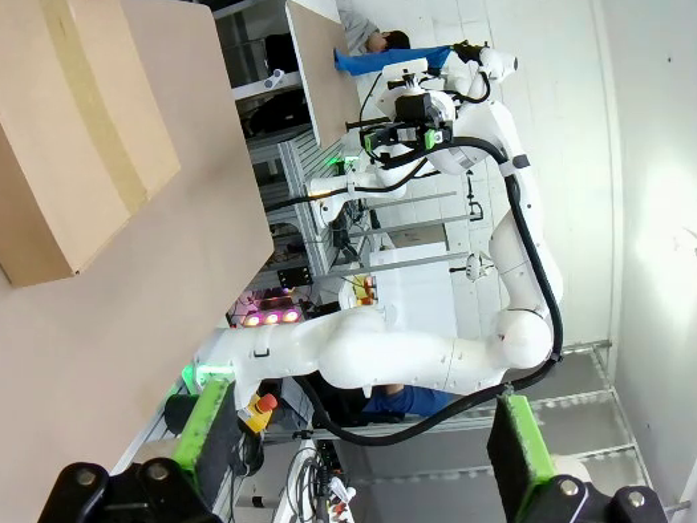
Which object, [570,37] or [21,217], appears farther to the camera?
[570,37]

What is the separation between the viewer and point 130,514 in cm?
8.3

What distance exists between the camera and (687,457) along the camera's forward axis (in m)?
2.50

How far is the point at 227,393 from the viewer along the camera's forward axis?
0.420 ft

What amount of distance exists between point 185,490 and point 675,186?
3024mm

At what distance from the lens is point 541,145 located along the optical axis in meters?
3.12

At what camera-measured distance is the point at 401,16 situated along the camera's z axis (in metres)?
2.80

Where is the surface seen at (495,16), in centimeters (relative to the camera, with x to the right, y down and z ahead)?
(94.3, -158.6, 271.9)

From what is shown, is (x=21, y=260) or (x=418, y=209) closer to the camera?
(x=21, y=260)

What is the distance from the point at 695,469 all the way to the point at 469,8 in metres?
3.33

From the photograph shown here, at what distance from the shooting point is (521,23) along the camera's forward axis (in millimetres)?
2716

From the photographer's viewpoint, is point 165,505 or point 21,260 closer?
point 165,505

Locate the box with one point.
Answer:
(40, 101)

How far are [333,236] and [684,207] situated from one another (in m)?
2.03

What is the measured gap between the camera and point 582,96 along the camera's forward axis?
290.4 cm

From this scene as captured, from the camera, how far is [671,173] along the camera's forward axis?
236.7 centimetres

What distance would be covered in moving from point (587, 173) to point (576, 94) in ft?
1.95

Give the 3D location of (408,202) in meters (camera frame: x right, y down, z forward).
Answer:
(0.364, -0.363, 2.891)
